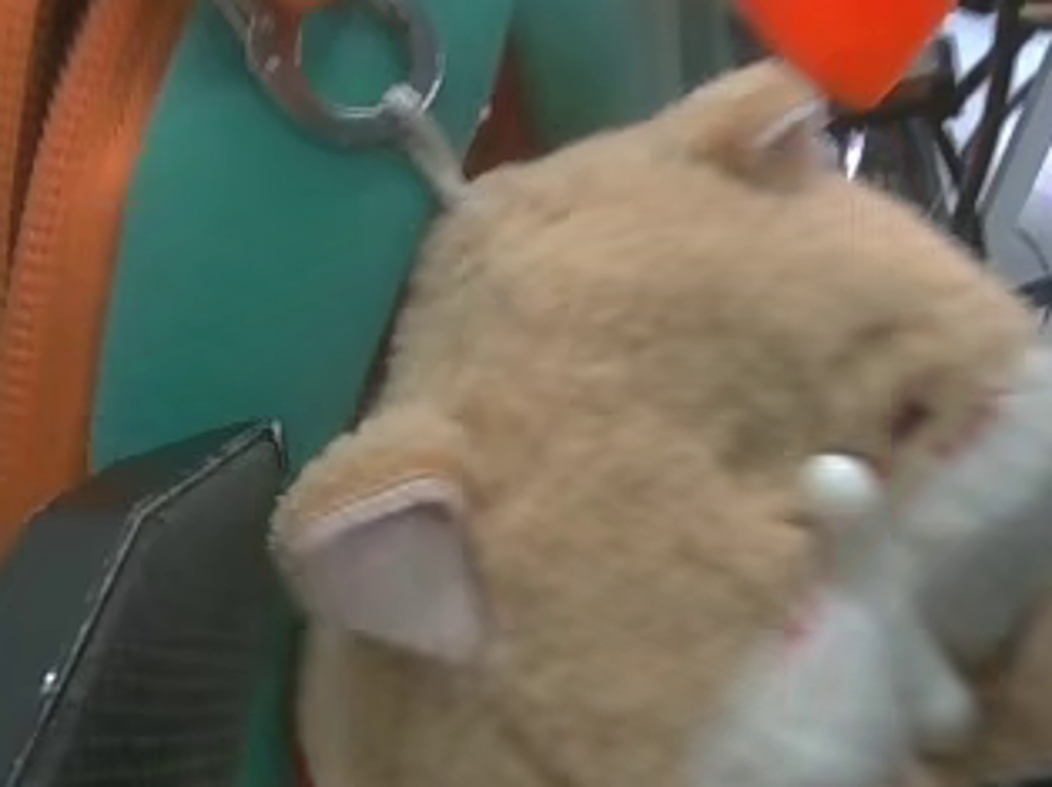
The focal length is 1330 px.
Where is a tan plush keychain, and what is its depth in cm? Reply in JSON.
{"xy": [715, 554], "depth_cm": 9.7}
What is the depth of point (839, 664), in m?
0.097
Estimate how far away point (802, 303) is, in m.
0.103
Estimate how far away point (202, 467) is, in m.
0.084
